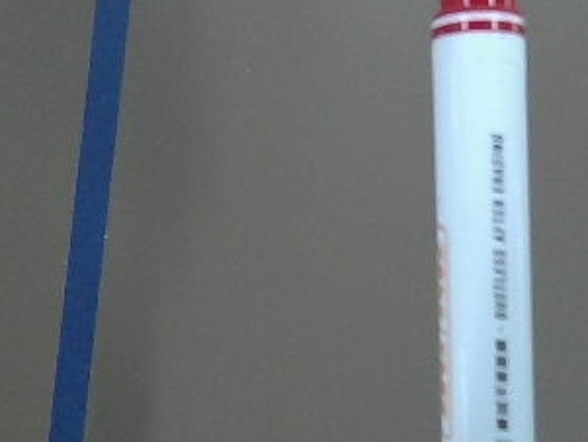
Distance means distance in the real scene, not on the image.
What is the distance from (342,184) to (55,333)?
99mm

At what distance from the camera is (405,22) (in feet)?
0.94

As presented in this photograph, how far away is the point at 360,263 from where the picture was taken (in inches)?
11.38

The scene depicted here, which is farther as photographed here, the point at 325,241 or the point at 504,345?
the point at 325,241

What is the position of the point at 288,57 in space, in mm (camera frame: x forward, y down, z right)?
(287, -51, -2)

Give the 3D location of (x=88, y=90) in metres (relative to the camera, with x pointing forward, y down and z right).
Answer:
(0.289, -0.040, -0.062)

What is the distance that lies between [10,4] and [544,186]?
0.574ft

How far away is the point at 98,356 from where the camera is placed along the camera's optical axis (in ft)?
0.96

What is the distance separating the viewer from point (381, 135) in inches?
11.31

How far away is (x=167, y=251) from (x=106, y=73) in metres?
0.06

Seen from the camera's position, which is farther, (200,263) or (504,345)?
(200,263)

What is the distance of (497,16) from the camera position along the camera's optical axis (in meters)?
0.13

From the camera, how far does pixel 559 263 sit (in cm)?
28.7

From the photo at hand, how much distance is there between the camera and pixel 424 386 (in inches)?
11.43

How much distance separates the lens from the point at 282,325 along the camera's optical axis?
0.954 ft

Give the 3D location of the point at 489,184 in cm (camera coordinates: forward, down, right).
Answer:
(13.1, -0.5, 2.9)

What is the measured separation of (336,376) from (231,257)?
50mm

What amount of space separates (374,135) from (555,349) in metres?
0.09

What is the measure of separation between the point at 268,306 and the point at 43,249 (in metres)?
0.07

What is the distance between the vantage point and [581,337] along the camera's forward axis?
0.945 feet
